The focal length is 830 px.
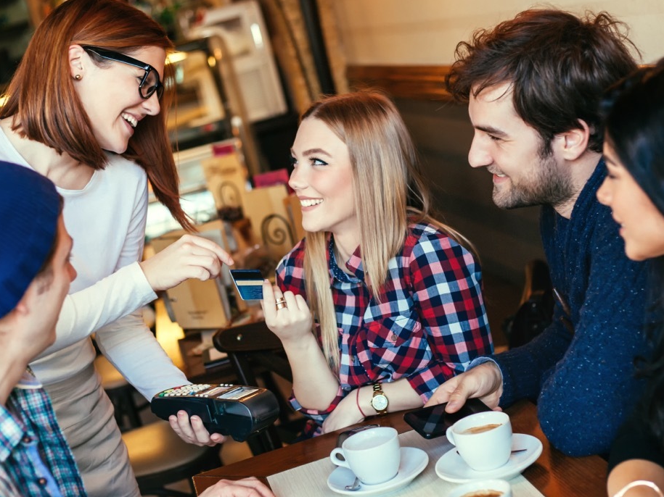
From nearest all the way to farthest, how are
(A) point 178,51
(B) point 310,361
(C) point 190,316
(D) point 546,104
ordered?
1. (D) point 546,104
2. (B) point 310,361
3. (C) point 190,316
4. (A) point 178,51

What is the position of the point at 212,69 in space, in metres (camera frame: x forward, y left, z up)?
(4.64, 0.66, 1.00)

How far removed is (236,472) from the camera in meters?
1.56

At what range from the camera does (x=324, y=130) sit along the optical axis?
82.4 inches

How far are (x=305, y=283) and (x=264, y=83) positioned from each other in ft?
12.8

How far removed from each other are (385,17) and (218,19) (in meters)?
1.68

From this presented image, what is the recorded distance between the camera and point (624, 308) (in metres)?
1.40

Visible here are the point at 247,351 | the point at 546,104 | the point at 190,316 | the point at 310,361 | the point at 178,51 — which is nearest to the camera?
the point at 546,104

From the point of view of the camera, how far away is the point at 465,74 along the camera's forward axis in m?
1.77

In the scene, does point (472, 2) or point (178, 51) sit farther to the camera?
point (178, 51)

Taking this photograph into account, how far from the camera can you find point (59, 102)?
6.08ft

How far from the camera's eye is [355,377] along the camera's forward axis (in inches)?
81.0

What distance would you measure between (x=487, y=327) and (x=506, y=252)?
114 cm

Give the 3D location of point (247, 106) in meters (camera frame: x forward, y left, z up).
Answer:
(5.94, 0.61, 1.02)

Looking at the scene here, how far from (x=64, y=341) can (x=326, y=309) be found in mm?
660

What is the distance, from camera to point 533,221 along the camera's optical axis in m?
2.75

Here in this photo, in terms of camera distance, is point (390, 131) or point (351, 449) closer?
point (351, 449)

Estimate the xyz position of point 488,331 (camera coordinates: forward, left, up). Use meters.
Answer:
(2.01, -0.38, -0.20)

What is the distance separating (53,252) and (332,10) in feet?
17.0

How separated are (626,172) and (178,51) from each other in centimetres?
376

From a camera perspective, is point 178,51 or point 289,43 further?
point 289,43

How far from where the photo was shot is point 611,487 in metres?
1.19

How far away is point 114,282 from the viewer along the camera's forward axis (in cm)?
176
